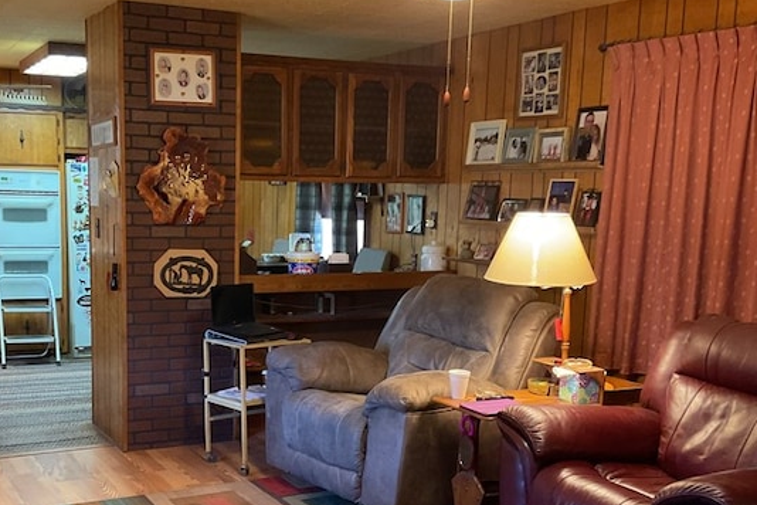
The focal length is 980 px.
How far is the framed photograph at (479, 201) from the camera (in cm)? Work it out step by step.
Opposite edges: (481, 181), (481, 222)
Real span ≈ 23.4 cm
Span in the image = 222 - 181 = 41 px
Distance = focal length * real span / span in the image = 980 * 23.4 / 41 = 559.3 cm
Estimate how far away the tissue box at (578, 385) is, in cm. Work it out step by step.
Opposite edges: (554, 376), (605, 376)
Real span ≈ 20.3 cm
Span in the image = 605 - 554 = 51 px
Distance = focal length * real span / span in the image = 980 * 20.3 / 51 = 390.1 cm
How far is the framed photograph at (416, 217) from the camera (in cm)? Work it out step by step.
Opposite edges: (416, 194), (416, 235)
Real span ≈ 26.3 cm
Span in the image = 235 - 194 = 41 px
Distance = focal length * real span / span in the image = 980 * 26.3 / 41 = 628.6 cm
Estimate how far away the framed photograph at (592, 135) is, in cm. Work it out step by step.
Opposite edges: (592, 107), (587, 162)
Real span ≈ 27.8 cm
Span in the image = sqrt((592 - 587)^2 + (162 - 107)^2) = 55 px
Distance = focal length * real span / span in the image = 980 * 27.8 / 55 = 495.3 cm
